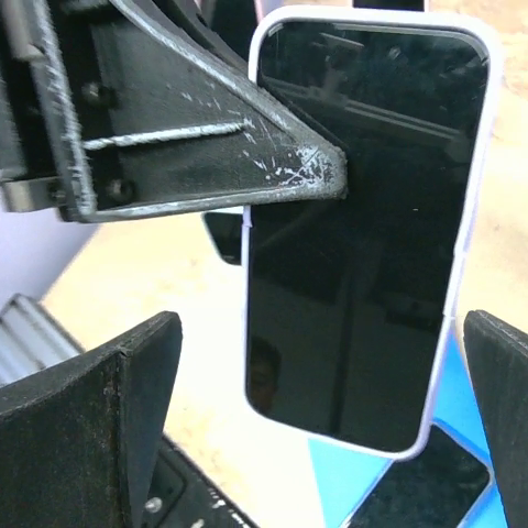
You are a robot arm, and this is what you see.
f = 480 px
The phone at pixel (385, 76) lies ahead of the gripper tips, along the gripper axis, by 49 mm.
